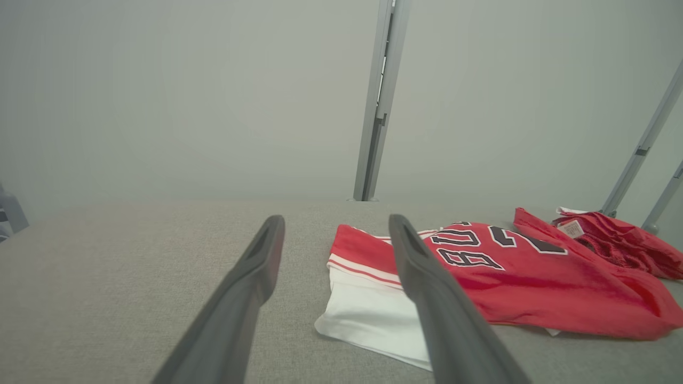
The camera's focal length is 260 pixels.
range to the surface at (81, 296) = 23.7 centimeters
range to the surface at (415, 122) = 75.1 centimeters
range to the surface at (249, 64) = 62.0 centimeters
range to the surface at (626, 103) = 79.9 centimeters
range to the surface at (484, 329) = 5.9 centimeters
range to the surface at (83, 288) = 24.6 centimeters
